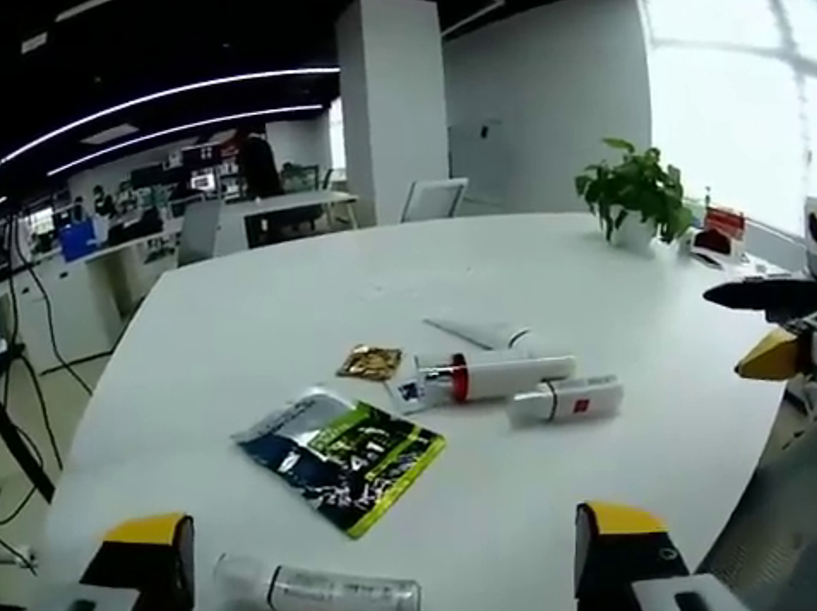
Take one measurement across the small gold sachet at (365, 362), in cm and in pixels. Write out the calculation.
True size ≈ 6.8 cm
Edge pixels: (344, 360), (400, 366)
Apparent size = sqrt((400 - 344)^2 + (366 - 360)^2) = 56 px
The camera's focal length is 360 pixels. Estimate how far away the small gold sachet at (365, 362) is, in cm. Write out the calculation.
Depth = focal length * true size / apparent size = 360 * 6.8 / 56 = 43.7 cm
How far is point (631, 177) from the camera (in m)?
0.764
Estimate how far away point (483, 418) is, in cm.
32.6
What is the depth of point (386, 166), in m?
2.688
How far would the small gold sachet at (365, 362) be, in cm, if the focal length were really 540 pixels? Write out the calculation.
Depth = focal length * true size / apparent size = 540 * 6.8 / 56 = 65.6 cm
